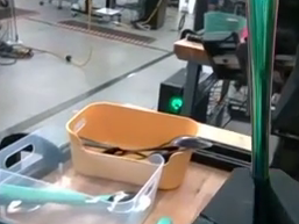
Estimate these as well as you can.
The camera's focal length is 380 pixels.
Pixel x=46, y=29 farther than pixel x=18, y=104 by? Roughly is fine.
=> ~8ft
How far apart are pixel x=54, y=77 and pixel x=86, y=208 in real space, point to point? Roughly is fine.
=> ~11ft
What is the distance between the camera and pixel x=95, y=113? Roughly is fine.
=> ~2ft
